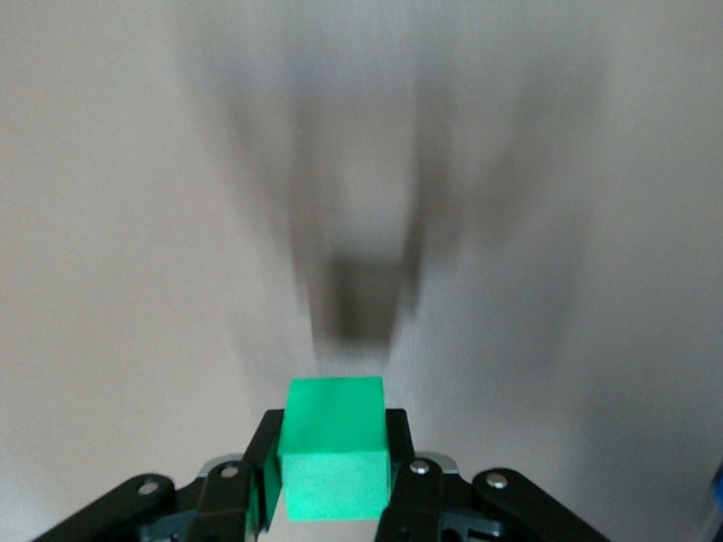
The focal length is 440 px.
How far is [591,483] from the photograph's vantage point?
23.0 centimetres

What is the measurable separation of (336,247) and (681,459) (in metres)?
0.204

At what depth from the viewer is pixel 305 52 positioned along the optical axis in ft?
0.493

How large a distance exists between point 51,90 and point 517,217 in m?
0.182

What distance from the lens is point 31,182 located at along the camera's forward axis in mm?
176

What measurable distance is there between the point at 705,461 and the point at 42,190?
1.087 feet

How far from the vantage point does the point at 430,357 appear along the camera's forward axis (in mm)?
201

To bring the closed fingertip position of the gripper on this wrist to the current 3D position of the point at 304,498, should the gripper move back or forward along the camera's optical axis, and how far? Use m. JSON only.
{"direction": "back", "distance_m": 0.022}

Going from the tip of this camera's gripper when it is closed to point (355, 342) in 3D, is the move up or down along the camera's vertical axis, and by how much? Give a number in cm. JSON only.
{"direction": "up", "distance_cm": 2.8}

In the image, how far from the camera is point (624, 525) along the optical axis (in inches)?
9.49

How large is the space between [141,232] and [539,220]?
6.39 inches

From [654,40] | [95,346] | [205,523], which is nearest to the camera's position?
[205,523]

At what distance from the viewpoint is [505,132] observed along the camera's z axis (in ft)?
0.515

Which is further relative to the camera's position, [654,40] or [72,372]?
[72,372]

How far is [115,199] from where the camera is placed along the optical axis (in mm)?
177

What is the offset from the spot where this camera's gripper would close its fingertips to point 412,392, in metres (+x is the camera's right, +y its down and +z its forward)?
(0.034, -0.002, 0.047)

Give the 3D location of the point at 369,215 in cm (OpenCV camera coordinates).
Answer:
(0.2, -2.3, 17.4)

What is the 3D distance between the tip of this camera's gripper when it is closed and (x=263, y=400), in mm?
67

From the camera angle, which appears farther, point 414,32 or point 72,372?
point 72,372

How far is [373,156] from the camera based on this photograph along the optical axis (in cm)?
16.4

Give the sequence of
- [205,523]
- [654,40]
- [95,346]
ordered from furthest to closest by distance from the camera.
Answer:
[95,346] > [654,40] > [205,523]

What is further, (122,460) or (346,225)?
(122,460)

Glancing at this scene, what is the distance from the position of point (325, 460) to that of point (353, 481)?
1.2 cm

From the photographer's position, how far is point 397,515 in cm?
9.0

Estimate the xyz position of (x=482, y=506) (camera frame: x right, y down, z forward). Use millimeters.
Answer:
(28, 56, 104)

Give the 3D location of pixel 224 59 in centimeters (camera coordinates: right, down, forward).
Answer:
(-4.9, -7.5, 15.3)

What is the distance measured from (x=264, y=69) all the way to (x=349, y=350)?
122 millimetres
